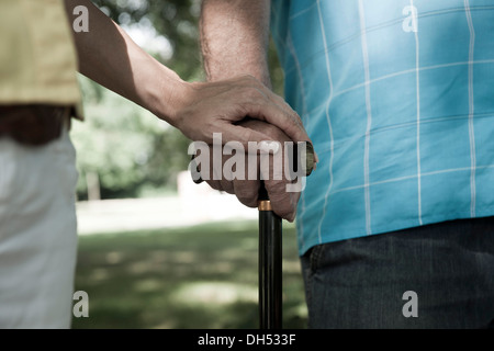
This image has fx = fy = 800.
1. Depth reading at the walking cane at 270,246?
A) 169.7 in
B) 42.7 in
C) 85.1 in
B
